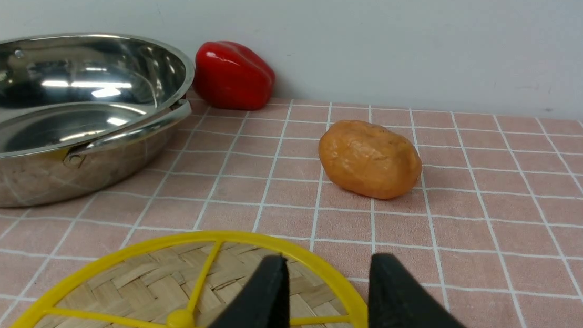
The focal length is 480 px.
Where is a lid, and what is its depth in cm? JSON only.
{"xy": [141, 278], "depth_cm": 30.3}
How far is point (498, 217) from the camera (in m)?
0.379
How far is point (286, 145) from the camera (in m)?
0.465
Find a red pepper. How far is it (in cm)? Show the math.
Location: (233, 76)
Opposite edges: (231, 109), (238, 43)
Size in pixels = √((238 - 231)² + (109 - 43)²) = 66 px
True size ≈ 7.0 cm
Depth = focal length × true size / size in pixels = 480 × 7.0 / 66 = 50.9 cm
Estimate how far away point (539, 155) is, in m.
0.463
